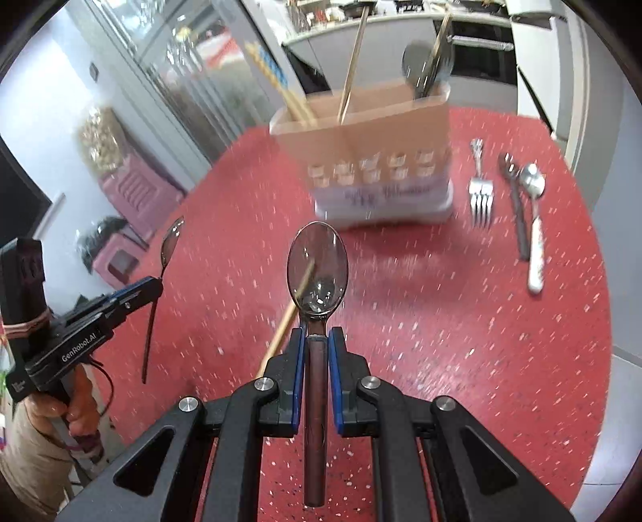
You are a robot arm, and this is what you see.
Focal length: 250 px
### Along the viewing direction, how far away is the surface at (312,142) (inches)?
7.1 in

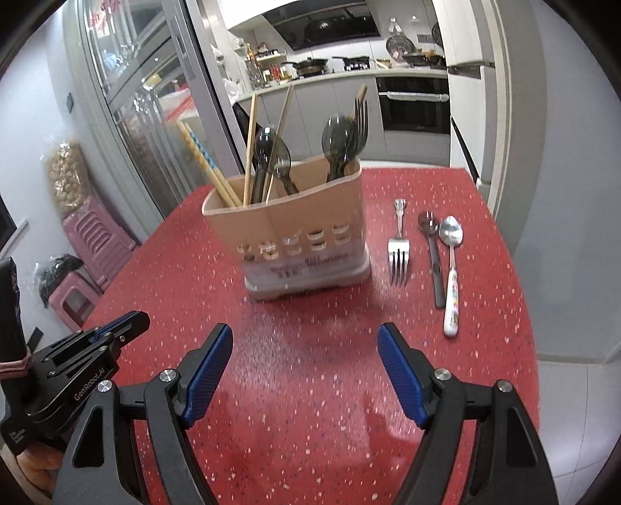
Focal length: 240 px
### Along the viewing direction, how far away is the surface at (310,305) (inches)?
10.6 in

